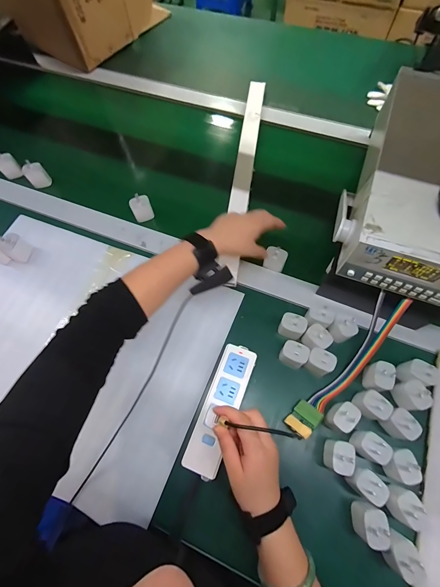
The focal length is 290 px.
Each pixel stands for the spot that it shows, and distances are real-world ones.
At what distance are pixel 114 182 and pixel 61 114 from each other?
271mm

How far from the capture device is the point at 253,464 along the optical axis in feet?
1.143

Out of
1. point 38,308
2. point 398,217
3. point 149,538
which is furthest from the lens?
point 38,308

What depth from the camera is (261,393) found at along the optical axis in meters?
0.477

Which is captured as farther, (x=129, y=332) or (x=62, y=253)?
(x=62, y=253)

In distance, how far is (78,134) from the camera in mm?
960

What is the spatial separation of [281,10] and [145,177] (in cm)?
151.9

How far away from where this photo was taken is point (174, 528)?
40.5 centimetres

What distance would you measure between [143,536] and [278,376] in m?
0.300

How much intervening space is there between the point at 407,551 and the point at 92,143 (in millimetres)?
1252

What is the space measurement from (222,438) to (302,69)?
0.933 metres

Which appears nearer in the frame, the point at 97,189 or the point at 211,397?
the point at 211,397

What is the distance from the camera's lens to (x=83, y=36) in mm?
769

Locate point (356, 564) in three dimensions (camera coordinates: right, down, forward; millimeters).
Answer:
(183, 364, 386)

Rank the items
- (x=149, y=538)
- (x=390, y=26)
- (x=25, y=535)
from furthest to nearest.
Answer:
(x=390, y=26) > (x=149, y=538) > (x=25, y=535)

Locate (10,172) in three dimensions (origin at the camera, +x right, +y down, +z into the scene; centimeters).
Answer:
(-50.1, -29.0, 68.7)

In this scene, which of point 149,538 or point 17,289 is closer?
point 149,538

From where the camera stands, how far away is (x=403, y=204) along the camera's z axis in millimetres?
361

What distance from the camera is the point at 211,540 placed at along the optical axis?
0.397m

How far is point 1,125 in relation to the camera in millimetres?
822

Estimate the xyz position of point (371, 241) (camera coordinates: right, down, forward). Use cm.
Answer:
(18.1, -6.2, 34.3)

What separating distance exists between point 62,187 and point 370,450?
115.7 cm

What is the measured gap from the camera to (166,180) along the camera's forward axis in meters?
1.224
